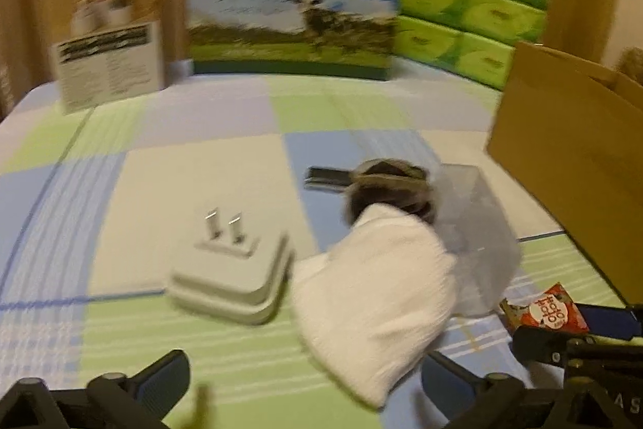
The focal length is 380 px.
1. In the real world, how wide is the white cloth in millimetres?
83
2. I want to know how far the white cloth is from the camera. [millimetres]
174
